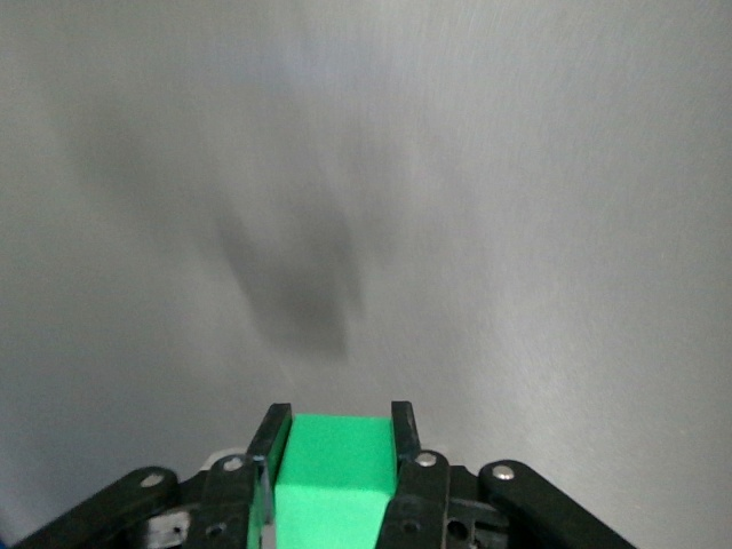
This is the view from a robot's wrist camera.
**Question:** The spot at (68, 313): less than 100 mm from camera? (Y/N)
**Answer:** N

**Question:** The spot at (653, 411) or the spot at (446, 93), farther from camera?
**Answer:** the spot at (653, 411)

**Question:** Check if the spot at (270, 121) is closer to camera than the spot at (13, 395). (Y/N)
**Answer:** Y

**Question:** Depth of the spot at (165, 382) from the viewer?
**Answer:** ~219 mm

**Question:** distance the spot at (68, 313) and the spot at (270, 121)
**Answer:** ~136 mm

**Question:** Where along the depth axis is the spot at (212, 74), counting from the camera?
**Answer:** ~176 mm

